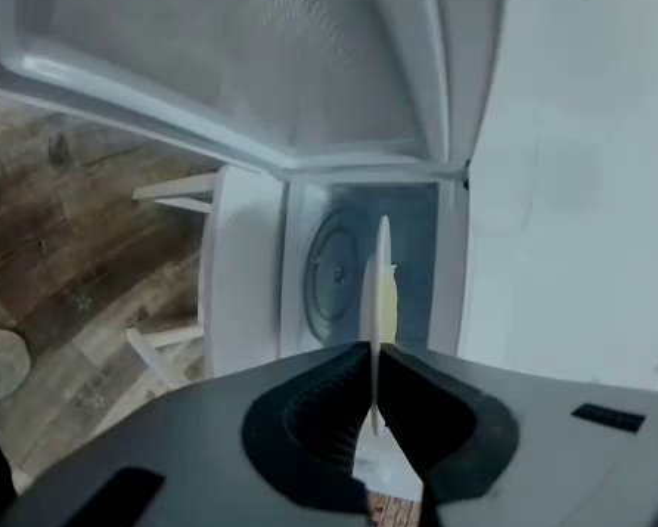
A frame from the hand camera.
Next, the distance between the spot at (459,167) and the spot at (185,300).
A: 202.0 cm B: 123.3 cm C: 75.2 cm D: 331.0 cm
C
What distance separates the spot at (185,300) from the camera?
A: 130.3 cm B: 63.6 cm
B
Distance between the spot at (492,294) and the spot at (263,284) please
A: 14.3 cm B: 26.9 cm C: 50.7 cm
C
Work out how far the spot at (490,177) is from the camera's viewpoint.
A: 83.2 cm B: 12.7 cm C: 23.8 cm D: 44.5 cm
D
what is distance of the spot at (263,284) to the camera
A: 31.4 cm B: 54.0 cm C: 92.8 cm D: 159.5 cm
A
